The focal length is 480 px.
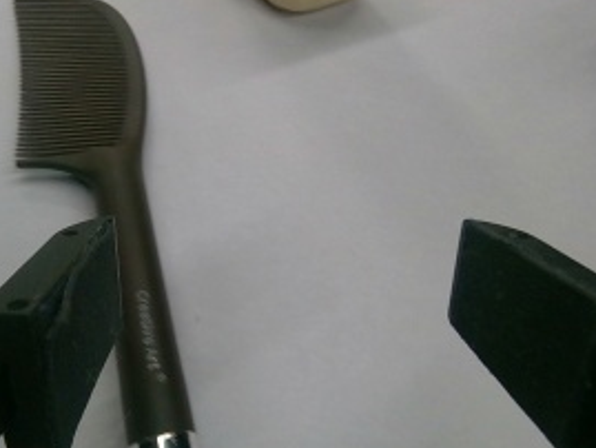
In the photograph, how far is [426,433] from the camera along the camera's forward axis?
0.566 ft

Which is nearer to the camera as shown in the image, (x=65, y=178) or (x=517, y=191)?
(x=65, y=178)

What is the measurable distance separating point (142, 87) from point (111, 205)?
0.227 feet

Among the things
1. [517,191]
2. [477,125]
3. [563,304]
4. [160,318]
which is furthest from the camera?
[477,125]

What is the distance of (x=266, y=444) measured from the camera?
15.1cm

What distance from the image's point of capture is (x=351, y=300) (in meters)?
0.191

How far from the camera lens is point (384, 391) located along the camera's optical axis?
0.175 m

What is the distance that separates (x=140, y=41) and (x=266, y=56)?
65mm

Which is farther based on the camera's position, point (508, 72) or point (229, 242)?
point (508, 72)

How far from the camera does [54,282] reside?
70 millimetres

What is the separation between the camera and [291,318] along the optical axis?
17.8 centimetres

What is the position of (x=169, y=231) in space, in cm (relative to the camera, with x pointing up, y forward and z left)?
(-0.3, 17.8, 4.9)

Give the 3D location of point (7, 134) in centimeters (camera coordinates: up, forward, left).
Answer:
(3.5, 17.5, 11.3)

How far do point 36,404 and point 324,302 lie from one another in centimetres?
13.1

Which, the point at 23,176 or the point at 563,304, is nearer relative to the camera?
the point at 563,304

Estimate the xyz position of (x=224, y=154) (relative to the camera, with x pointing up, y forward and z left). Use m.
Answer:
(0.030, 0.208, 0.032)

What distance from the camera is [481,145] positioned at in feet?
0.904

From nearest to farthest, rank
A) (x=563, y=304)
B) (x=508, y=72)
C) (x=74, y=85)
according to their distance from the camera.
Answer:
(x=563, y=304), (x=74, y=85), (x=508, y=72)

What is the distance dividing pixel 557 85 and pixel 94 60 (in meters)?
0.292

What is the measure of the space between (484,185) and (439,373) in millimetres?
110

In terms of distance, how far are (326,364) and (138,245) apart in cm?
7.9

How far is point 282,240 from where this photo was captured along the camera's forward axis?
195mm

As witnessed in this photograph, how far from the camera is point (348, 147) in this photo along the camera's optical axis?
23.8 centimetres
